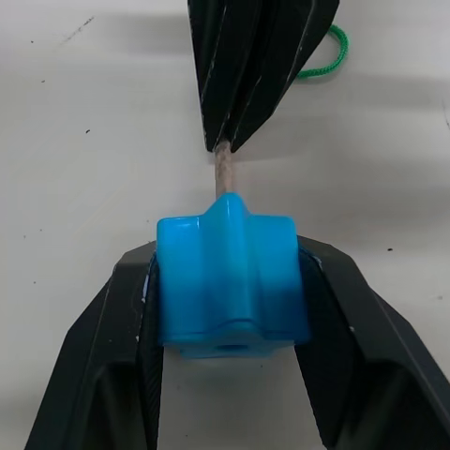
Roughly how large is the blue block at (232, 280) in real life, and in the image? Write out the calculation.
Actual span ≈ 3.7 cm
Edges: (229, 193), (235, 355)
Apparent span = sqrt((235 - 229)^2 + (355 - 193)^2) = 162 px
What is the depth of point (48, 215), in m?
0.109
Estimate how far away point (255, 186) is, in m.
0.111
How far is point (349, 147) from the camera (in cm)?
11.7
